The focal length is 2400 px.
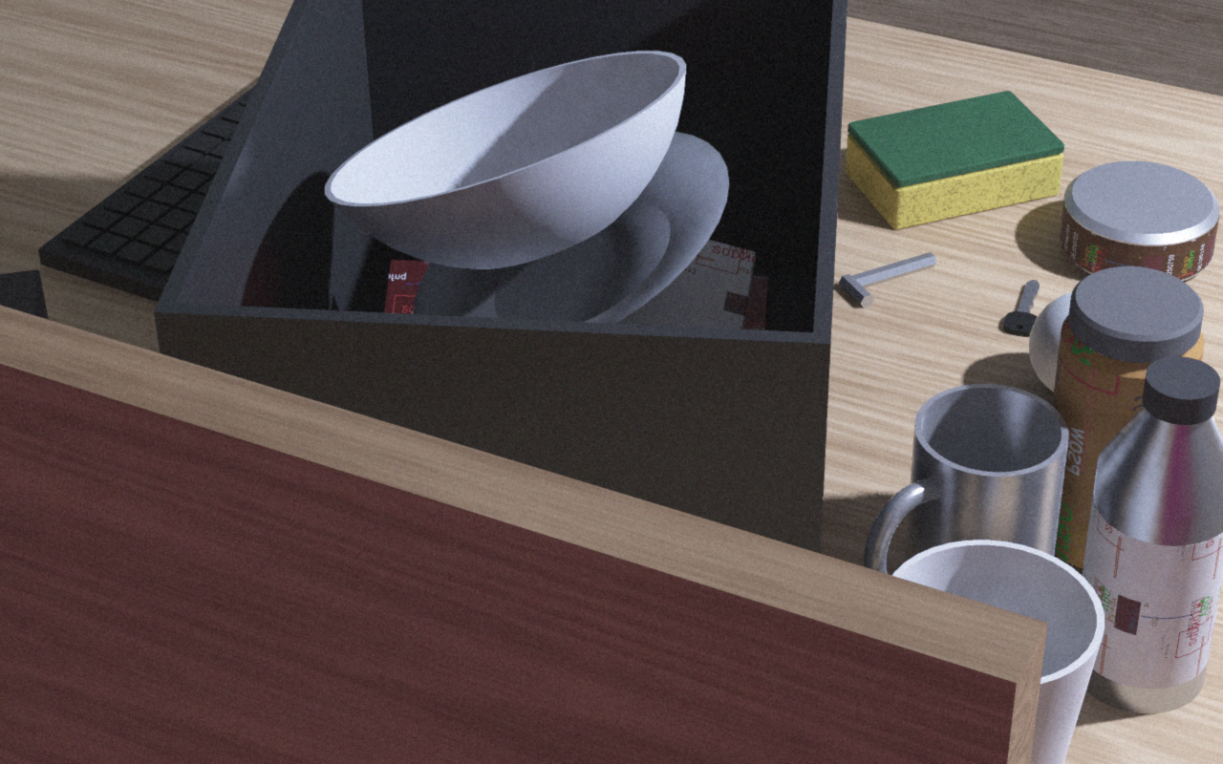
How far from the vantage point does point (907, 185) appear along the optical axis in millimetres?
1352

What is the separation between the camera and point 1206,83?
2939 mm

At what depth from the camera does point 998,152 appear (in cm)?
137.0

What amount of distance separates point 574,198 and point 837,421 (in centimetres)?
26.6

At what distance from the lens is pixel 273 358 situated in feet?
3.057

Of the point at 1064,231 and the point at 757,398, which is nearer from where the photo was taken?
the point at 757,398

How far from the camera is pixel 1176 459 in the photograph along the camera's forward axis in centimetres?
98.2

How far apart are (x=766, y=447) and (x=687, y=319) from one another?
168 mm

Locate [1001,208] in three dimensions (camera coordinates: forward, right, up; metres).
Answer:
(1.387, 0.226, 0.100)

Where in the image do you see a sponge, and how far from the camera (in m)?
(954, 159), 1.365 m

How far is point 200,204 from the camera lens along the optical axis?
4.497ft

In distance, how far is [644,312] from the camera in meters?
1.087

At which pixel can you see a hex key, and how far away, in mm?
(882,276), 1322 mm

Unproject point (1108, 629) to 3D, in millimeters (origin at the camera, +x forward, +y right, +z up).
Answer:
(1034, 214, -107)

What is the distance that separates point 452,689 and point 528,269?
0.554 m

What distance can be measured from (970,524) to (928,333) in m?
0.245

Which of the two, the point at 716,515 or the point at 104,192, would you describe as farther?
the point at 104,192

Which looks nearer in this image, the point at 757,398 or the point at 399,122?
the point at 757,398

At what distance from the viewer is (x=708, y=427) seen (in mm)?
930
